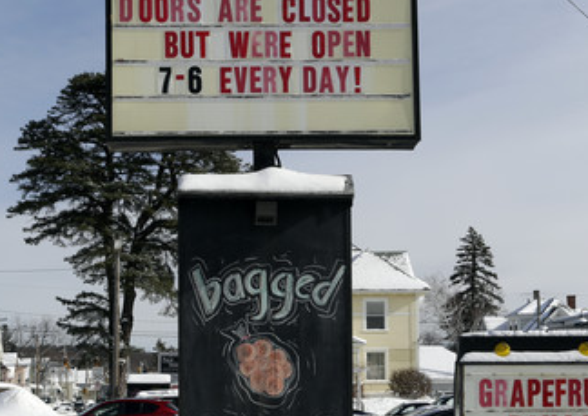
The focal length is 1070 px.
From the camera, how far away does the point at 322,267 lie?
12471 mm

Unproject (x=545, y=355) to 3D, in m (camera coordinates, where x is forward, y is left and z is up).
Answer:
(11.94, -2.77, -1.62)

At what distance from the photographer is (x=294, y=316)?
489 inches

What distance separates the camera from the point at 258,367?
12348 mm

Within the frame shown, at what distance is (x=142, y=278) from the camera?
42894 millimetres

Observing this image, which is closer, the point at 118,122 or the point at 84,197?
the point at 118,122

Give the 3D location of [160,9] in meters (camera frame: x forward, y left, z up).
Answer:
(12.85, 1.62, 2.40)

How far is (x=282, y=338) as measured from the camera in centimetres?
1239

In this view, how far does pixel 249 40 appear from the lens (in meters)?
12.8

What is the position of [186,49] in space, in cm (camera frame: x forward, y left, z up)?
(1283, 131, 191)

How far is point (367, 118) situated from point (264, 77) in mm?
1347

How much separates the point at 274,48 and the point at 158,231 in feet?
102

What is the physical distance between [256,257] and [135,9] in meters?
3.34

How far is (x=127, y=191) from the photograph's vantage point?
1652 inches

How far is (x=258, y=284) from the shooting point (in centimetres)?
1240

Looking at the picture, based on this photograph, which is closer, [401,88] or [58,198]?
[401,88]

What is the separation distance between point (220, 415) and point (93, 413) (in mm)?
15841

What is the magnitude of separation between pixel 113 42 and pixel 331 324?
424 cm

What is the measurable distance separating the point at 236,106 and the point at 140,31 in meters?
1.48

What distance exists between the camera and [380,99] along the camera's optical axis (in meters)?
12.9

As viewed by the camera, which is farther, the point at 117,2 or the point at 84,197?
the point at 84,197
